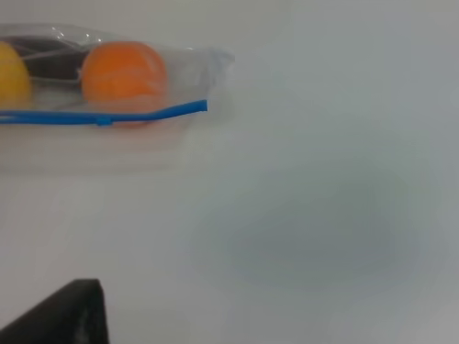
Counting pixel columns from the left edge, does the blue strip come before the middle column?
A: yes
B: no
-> A: yes
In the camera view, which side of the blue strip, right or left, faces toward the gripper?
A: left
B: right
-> B: right
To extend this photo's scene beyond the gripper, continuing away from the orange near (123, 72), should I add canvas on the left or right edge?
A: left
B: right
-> B: right
